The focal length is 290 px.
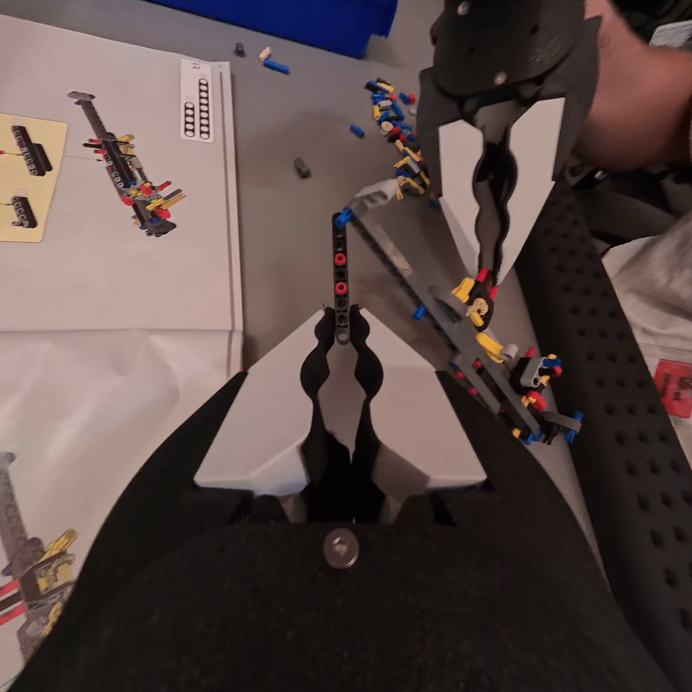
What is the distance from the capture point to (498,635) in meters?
0.041

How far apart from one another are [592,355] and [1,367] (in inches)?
15.02

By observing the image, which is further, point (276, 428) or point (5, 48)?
point (5, 48)

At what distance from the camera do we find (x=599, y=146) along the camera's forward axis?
26.8 cm

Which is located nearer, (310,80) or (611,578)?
(611,578)

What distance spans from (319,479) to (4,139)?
0.288 meters

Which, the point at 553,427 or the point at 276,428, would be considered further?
the point at 553,427

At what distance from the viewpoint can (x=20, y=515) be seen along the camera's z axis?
0.410ft

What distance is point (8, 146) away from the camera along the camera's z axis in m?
0.183

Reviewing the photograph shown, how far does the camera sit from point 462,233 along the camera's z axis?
0.193 meters

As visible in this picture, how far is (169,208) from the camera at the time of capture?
0.653 feet

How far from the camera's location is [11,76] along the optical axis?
0.200 metres

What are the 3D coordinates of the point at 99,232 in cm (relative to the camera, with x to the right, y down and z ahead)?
(-15.2, -7.0, 17.9)

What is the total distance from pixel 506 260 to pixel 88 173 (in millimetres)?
280

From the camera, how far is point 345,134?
0.282 metres

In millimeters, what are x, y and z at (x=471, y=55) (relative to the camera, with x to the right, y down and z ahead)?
(70, -163, 163)

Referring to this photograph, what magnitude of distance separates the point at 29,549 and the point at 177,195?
20.9 cm
